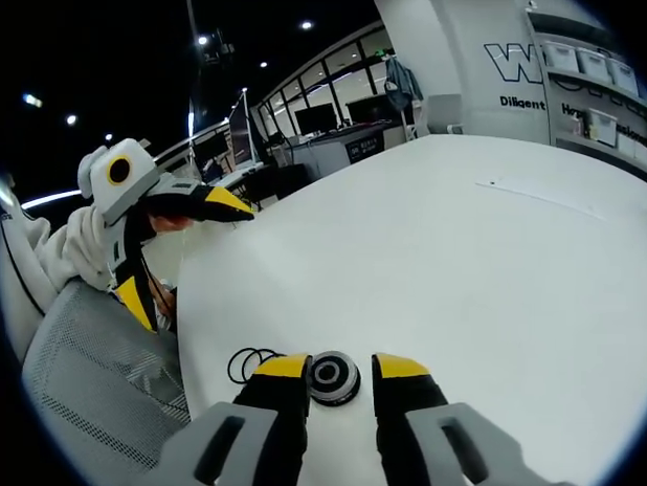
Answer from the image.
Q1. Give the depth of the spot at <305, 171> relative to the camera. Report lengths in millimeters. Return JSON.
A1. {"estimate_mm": 2438}

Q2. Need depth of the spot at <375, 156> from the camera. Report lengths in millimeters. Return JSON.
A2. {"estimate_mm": 746}

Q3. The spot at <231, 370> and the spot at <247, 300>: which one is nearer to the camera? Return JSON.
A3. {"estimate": "spot at <231, 370>"}

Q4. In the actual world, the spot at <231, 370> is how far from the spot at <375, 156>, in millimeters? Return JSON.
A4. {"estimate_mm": 766}

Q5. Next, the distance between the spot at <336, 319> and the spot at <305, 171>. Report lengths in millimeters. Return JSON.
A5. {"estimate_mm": 2412}

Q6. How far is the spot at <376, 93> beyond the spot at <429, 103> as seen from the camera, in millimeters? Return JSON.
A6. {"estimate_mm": 1104}

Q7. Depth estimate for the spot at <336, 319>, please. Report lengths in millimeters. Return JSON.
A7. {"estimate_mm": 209}

